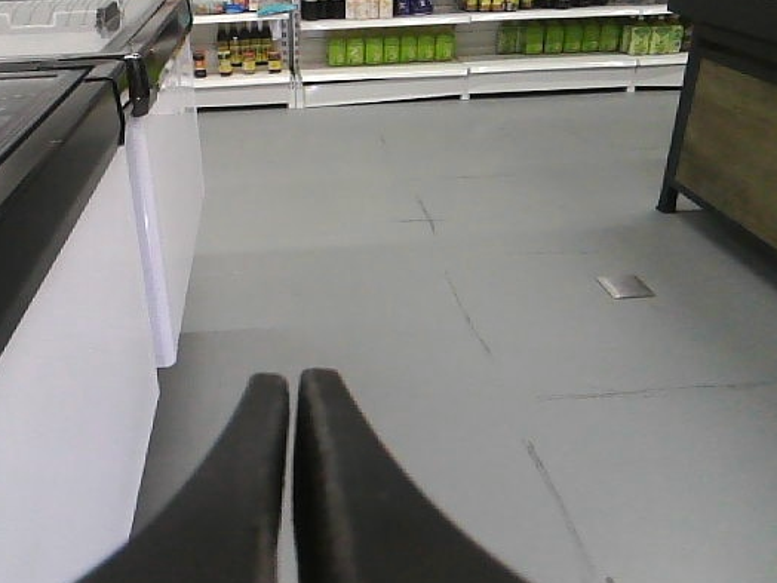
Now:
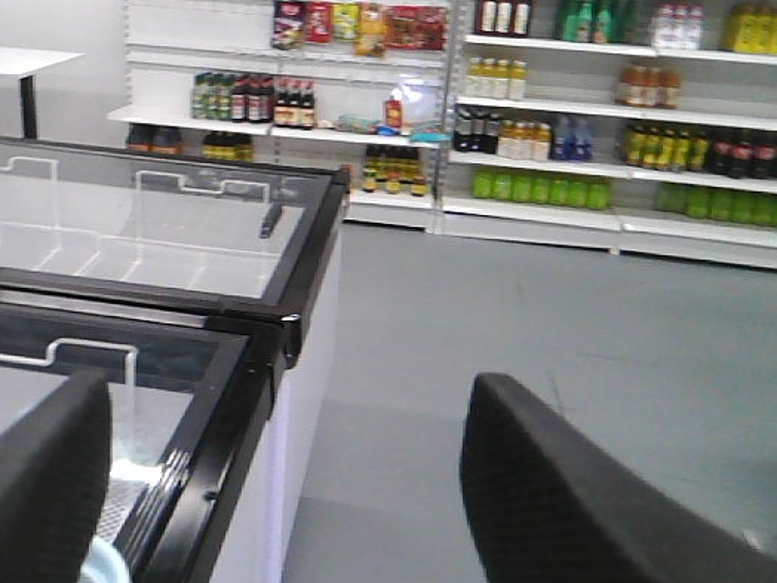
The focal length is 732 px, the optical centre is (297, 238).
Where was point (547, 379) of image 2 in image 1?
[417, 202]
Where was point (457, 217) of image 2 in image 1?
[316, 87]
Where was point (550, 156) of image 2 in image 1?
[395, 12]
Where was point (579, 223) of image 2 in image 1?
[430, 74]
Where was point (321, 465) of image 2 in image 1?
[213, 302]
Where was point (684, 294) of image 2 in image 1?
[531, 120]
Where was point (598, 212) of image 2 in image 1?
[446, 63]
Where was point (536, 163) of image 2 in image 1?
[382, 21]
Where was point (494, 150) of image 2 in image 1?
[342, 15]
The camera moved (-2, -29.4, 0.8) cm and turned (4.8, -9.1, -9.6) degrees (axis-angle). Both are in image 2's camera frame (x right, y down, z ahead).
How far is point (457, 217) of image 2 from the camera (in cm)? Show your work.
Same point in image 1: (316, 87)
Lens distortion: small
Corrected for the turn = (316, 87) rotated by (-4.8, 9.1, 9.6) degrees = (452, 163)
Parallax in y = 163 − 217 = -54 px
Pixels from centre = 163 − 238 = -75 px
Depth = (focal length × move down − pixels from centre × move ahead) ÷ parallax = (732 × (-29.4) − (-75) × 0.8) ÷ (-54) = (-21520.8 − (-60)) ÷ (-54) = -21460.8 ÷ (-54) = 397.4 cm
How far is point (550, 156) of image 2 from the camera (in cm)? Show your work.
Same point in image 1: (395, 12)
Lens distortion: small
Corrected for the turn = (395, 12) rotated by (-4.8, 9.1, 9.6) degrees = (545, 100)
Parallax in y = 100 − 156 = -56 px
Pixels from centre = 100 − 238 = -138 px
Depth = (focal length × move down − pixels from centre × move ahead) ÷ parallax = (732 × (-29.4) − (-138) × 0.8) ÷ (-56) = (-21520.8 − (-110.4)) ÷ (-56) = -21410.4 ÷ (-56) = 382.3 cm
